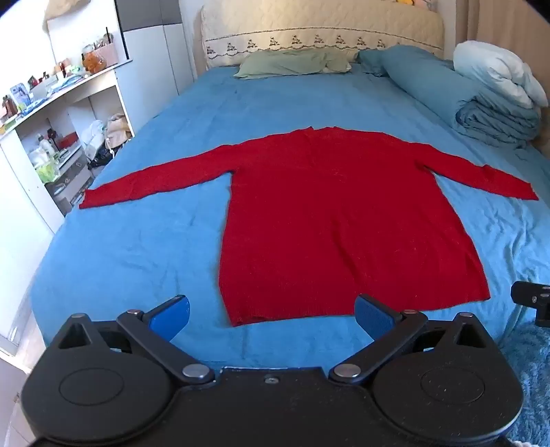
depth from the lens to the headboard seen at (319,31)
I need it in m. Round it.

around 1.40 meters

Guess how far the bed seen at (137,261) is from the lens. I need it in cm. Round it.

around 41 centimeters

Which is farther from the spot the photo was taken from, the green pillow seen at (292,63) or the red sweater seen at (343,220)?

the green pillow

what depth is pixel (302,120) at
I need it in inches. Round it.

around 31 inches

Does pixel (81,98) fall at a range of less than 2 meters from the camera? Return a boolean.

true

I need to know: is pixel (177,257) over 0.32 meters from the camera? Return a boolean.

true

